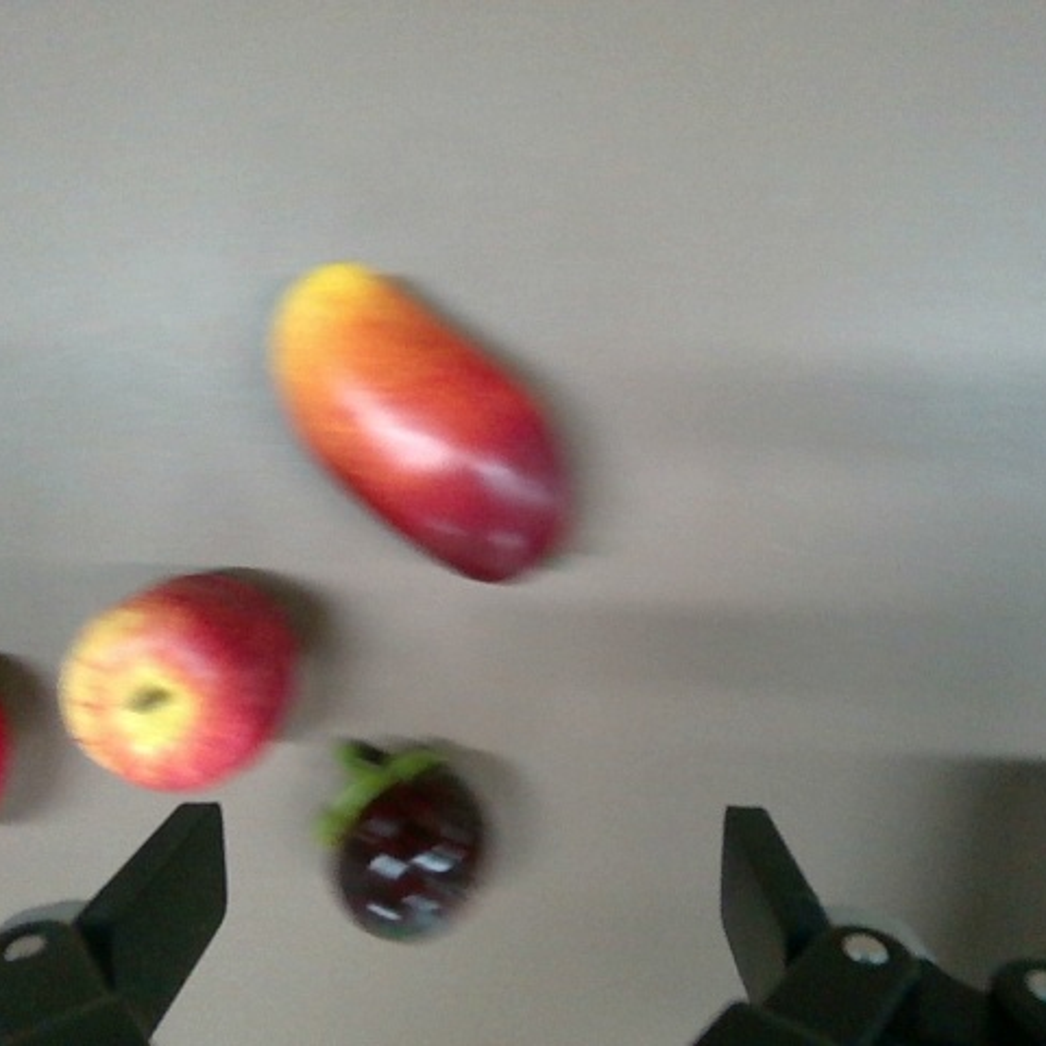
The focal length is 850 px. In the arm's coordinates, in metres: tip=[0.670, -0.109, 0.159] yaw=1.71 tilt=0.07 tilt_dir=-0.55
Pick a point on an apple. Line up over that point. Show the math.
Apple: pixel (179, 678)
Spot straight below the gripper: (517, 637)
Gap right in the image ≈ -0.103 m
Gap up in the image ≈ 0.003 m
Image right, in the arm's axes = (cos(yaw), sin(yaw)) = (cos(1.71), sin(1.71)) = (-0.139, 0.990)
Image up, in the arm's axes = (-sin(yaw), cos(yaw)) = (-0.990, -0.139)
Move = gap right × image right + gap up × image up = -0.103 × (-0.139, 0.990) + 0.003 × (-0.990, -0.139) = (0.011, -0.102) m
Target = tip + move = (0.670, -0.109) + (0.011, -0.102) = (0.681, -0.211) m
Distance to move = √(0.011² + (-0.102)²) = 0.103 m
Lined up to begin with (within 0.02 m)? 0.103 ≥ 0.02, so no
